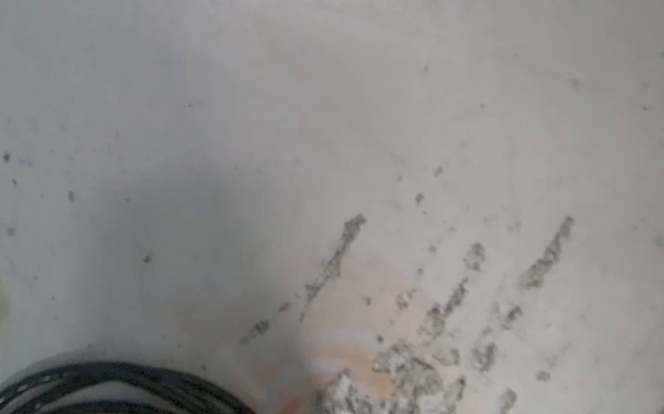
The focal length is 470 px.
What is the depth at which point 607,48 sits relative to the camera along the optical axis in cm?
10.9

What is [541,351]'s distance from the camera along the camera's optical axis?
0.114 meters

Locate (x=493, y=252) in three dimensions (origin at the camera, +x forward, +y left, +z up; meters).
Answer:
(0.108, -0.031, -0.009)

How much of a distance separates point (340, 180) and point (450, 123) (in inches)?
0.95

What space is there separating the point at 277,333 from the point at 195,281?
0.019m

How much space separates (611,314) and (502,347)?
2.5cm

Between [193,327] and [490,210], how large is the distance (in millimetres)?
64

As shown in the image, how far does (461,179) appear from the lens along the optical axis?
0.340 ft

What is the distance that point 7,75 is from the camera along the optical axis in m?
0.073

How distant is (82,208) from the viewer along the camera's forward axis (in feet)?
0.264

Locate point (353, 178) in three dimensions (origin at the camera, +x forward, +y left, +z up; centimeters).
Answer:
(9.7, -0.3, 0.5)

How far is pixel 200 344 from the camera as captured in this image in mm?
91

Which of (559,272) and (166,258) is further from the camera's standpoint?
(559,272)

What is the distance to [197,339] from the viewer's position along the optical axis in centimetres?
9.1

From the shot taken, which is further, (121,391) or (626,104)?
(626,104)

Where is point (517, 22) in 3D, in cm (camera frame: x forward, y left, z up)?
(10.3, -3.4, 3.4)

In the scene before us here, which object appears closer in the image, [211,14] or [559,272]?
[211,14]

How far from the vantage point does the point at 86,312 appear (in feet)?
0.273

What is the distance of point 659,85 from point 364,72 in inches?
2.41

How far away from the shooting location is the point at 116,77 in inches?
3.13

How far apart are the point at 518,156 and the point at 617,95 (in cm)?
2.3
